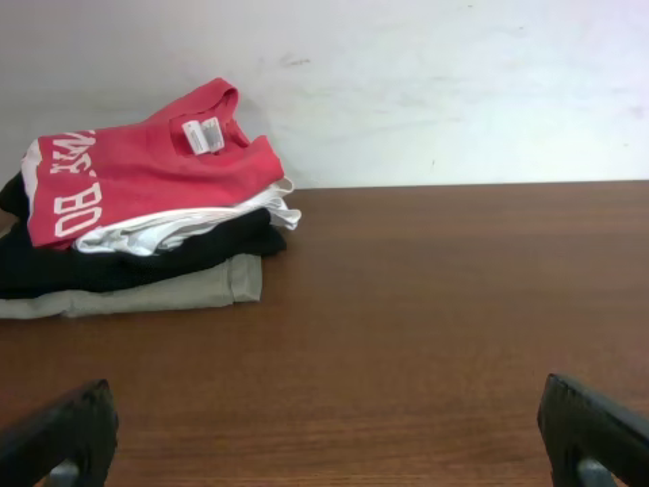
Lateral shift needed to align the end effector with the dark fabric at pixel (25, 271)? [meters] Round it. Left: 0.26 m.
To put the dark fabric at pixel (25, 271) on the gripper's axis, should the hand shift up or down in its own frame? Down.
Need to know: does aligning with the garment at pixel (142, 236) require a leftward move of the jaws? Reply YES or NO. YES.
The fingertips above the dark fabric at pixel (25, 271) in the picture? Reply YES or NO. NO.
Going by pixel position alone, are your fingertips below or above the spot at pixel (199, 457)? Above.
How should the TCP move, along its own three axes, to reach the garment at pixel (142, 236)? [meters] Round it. Left: 0.17 m; down: 0.09 m; forward: 0.28 m.
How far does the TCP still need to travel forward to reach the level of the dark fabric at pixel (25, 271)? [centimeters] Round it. 25 cm.
